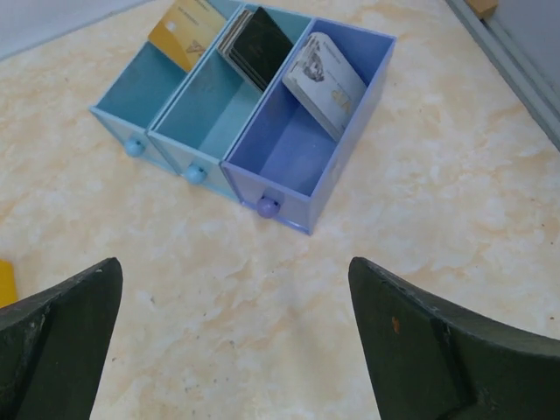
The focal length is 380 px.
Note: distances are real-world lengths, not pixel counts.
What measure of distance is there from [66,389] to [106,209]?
1.025 feet

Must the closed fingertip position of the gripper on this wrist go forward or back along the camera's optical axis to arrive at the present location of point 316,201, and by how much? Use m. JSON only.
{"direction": "forward", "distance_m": 0.138}

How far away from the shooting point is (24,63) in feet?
1.59

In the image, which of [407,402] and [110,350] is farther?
[110,350]

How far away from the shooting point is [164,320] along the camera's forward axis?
32.6 cm

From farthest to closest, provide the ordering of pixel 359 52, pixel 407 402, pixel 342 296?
pixel 359 52
pixel 342 296
pixel 407 402

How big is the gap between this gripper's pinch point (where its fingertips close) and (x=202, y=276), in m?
0.20

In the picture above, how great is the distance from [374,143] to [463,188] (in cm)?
8.6

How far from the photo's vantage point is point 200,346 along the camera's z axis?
313 mm

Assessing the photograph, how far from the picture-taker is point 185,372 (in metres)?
0.31

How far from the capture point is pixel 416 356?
0.314 ft

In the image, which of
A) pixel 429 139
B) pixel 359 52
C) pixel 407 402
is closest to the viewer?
pixel 407 402

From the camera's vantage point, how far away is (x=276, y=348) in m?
0.31

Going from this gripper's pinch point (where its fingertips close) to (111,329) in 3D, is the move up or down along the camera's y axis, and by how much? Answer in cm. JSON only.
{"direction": "down", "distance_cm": 2.1}

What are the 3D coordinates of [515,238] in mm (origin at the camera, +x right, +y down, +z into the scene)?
(188, 23, 319)

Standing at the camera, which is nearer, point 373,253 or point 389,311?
point 389,311

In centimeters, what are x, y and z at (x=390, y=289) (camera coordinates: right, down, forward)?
(3.2, 2.3, 11.2)

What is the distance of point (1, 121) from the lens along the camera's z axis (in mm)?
449

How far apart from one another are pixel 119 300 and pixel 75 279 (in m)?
0.04

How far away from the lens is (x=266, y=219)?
352 millimetres

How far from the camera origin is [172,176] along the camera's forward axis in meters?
0.38

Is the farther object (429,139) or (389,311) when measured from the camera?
(429,139)

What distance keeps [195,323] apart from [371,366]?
0.23m

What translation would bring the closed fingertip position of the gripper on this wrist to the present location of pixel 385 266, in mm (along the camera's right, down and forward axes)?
(104, 25, 174)

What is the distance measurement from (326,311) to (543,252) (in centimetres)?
17.4

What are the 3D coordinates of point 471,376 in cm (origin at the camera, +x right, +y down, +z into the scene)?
(3.6, 3.1, 7.4)

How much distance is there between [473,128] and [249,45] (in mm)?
218
